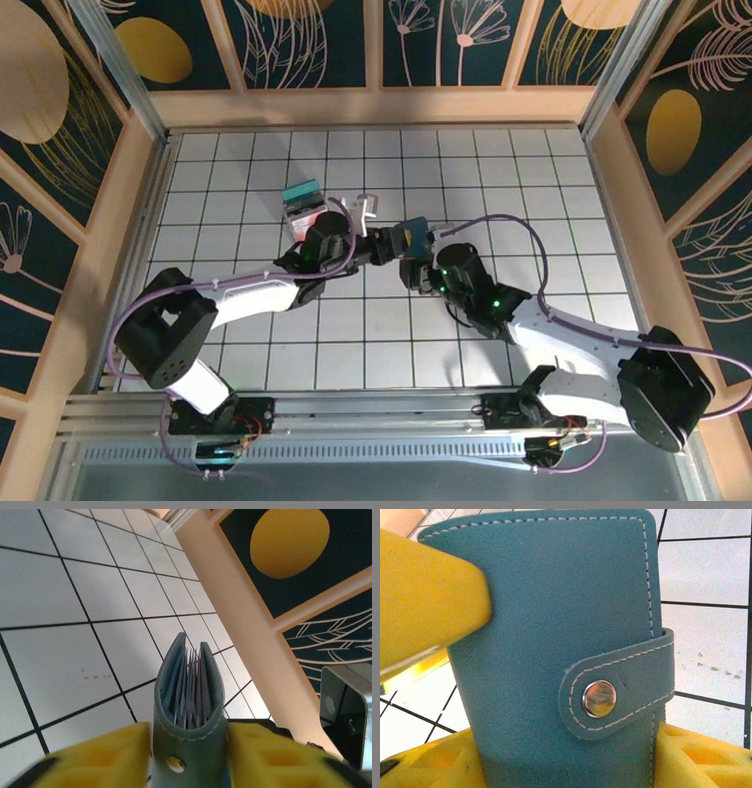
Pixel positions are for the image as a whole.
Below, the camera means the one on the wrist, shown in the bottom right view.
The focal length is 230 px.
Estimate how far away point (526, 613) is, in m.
0.060
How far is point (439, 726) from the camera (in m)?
0.267
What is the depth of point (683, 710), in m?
0.194
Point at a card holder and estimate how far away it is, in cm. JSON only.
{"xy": [554, 625], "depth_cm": 6.2}
